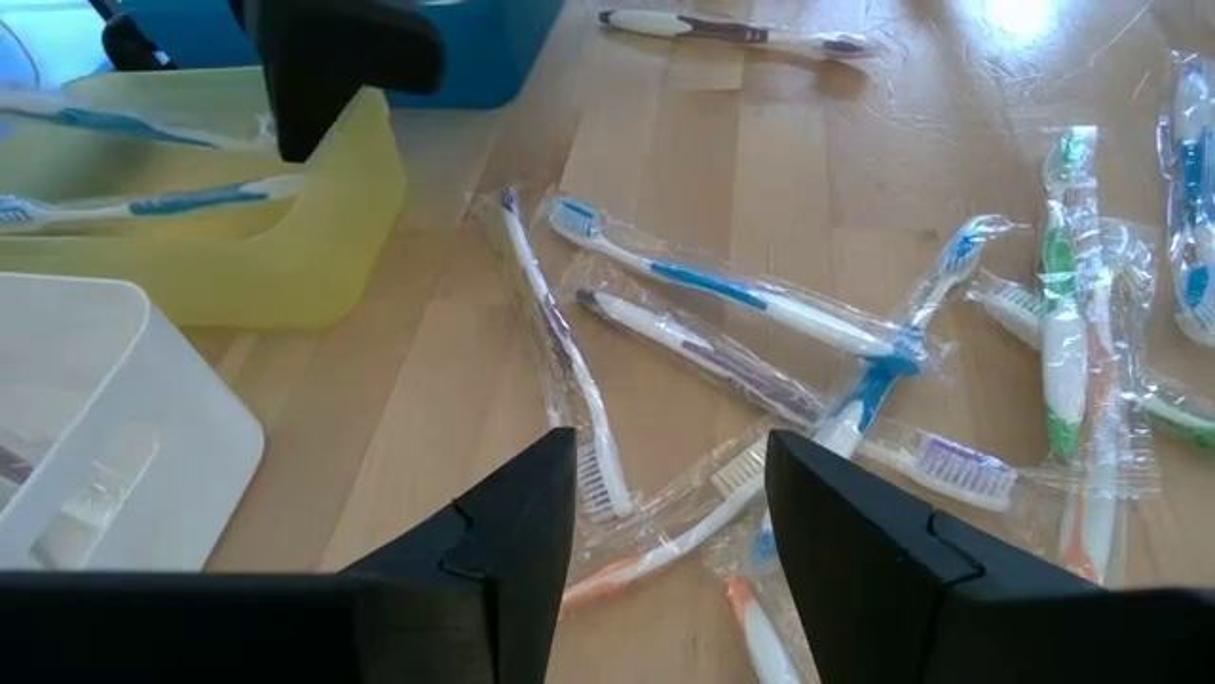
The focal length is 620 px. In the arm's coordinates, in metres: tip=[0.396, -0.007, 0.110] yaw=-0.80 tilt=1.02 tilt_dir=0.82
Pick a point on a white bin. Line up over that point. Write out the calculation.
White bin: at (137, 437)
Where the gripper would land: (679, 625)
Offset right in the picture: about -0.169 m
Offset up in the picture: about 0.046 m
Picture right, in the arm's axes = (cos(yaw), sin(yaw)) = (cos(-0.80), sin(-0.80)) = (0.697, -0.717)
Picture up, in the arm's axes = (-sin(yaw), cos(yaw)) = (0.717, 0.697)
Move = offset right * picture right + offset up * picture up = -0.169 * (0.697, -0.717) + 0.046 * (0.717, 0.697) = (-0.085, 0.153) m
New position = tip + move = (0.396, -0.007) + (-0.085, 0.153) = (0.311, 0.146) m
Length of the move = sqrt((-0.085)^2 + 0.153^2) = 0.175 m
Already lined up (within 0.02 m)? 0.175 >= 0.02, so no
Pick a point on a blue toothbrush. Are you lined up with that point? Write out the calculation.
Blue toothbrush: at (27, 215)
Where the gripper would land: (679, 625)
Offset right in the picture: about -0.283 m
Offset up in the picture: about 0.168 m
Picture right, in the arm's axes = (cos(yaw), sin(yaw)) = (cos(-0.80), sin(-0.80)) = (0.697, -0.717)
Picture up, in the arm's axes = (-sin(yaw), cos(yaw)) = (0.717, 0.697)
Move = offset right * picture right + offset up * picture up = -0.283 * (0.697, -0.717) + 0.168 * (0.717, 0.697) = (-0.077, 0.320) m
New position = tip + move = (0.396, -0.007) + (-0.077, 0.320) = (0.319, 0.313) m
Length of the move = sqrt((-0.077)^2 + 0.320^2) = 0.329 m
Lined up (within 0.02 m)? 0.329 >= 0.02, so no
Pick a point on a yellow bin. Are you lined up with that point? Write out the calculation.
Yellow bin: at (255, 265)
Where the gripper would land: (679, 625)
Offset right in the picture: about -0.165 m
Offset up in the picture: about 0.131 m
Picture right, in the arm's axes = (cos(yaw), sin(yaw)) = (cos(-0.80), sin(-0.80)) = (0.697, -0.717)
Picture up, in the arm's axes = (-sin(yaw), cos(yaw)) = (0.717, 0.697)
Move = offset right * picture right + offset up * picture up = -0.165 * (0.697, -0.717) + 0.131 * (0.717, 0.697) = (-0.021, 0.210) m
New position = tip + move = (0.396, -0.007) + (-0.021, 0.210) = (0.375, 0.203) m
Length of the move = sqrt((-0.021)^2 + 0.210^2) = 0.211 m
Lined up (within 0.02 m)? 0.211 >= 0.02, so no
